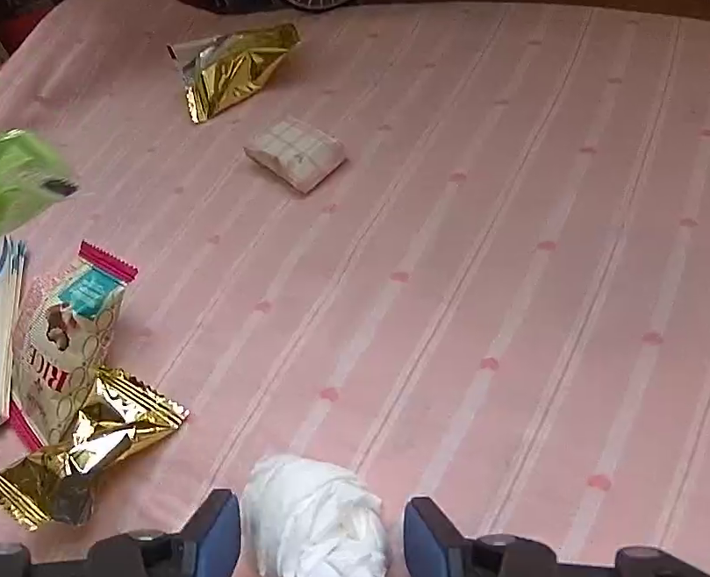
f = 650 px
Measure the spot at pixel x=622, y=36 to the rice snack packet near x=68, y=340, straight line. 10.7 inches.
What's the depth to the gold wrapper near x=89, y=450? 8.0 inches.
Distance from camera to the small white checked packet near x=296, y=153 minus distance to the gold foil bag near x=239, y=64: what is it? -2.2 inches.
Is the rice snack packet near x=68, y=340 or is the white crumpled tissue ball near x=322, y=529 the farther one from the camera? The rice snack packet.
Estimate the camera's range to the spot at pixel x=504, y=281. 8.3 inches.
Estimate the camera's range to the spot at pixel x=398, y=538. 6.6 inches.
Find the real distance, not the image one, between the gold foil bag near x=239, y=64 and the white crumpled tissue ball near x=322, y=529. 10.0 inches.
